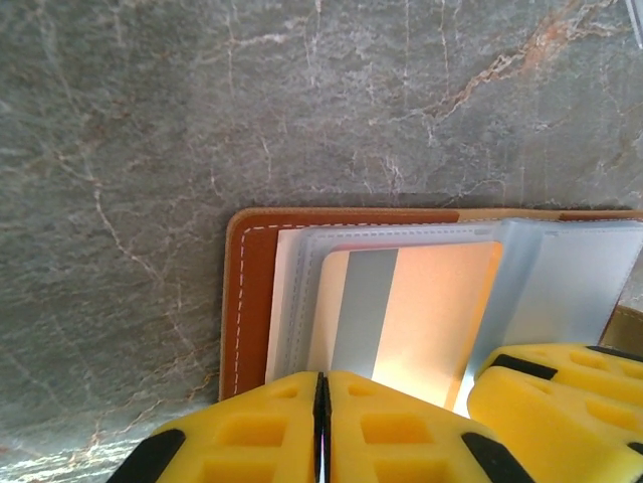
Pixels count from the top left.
**Question:** Please report the left/right offset of the tan-orange card at [422, 312] from the gripper. Use m.
**Answer:** right: 0.025

**Question:** how far left or right do the fingers have to go to be in line with the holder at [251, 301]
Use m.
**Answer:** left: 0.014

**Question:** Quick one: depth of the holder at [251, 301] (m)? Number only.
**Answer:** 0.081

**Question:** How far forward until the jaws are level with the tan-orange card at [422, 312] (m)? Number only.
**Answer:** 0.013

